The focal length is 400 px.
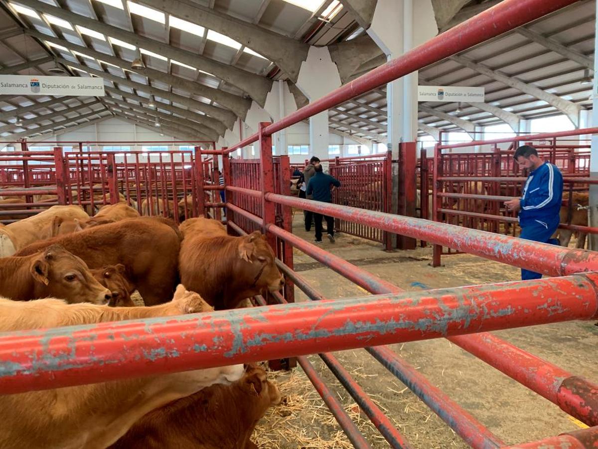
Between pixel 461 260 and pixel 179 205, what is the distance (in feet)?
19.5

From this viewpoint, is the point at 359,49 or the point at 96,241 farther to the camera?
the point at 359,49

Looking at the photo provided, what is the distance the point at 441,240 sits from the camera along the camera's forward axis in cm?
109

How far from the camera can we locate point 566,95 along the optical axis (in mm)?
19422

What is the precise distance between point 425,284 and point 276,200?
3696mm

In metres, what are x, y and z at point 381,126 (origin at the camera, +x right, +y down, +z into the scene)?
(6.07, -7.17, 29.62)

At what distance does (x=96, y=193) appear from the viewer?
10227 millimetres

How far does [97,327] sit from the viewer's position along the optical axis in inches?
24.5

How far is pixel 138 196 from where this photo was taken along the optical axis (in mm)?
6852

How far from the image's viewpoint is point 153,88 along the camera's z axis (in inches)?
903

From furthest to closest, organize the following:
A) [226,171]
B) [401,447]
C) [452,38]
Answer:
[226,171]
[401,447]
[452,38]

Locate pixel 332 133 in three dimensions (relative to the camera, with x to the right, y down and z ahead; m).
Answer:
(3.05, -8.19, 36.66)

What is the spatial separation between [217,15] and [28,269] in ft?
32.6

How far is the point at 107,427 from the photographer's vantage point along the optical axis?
159cm

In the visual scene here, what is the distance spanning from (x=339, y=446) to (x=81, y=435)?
1.48 m

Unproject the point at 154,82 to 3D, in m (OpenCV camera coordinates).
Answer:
(-7.95, -7.79, 22.23)

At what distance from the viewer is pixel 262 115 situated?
18906 mm

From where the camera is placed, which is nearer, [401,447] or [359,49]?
[401,447]

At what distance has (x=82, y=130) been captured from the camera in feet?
117

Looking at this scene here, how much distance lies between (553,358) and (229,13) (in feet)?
35.9

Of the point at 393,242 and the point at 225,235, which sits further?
the point at 393,242

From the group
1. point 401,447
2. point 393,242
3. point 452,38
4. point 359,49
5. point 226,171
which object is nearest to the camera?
point 452,38

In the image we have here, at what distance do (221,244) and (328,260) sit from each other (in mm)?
1875
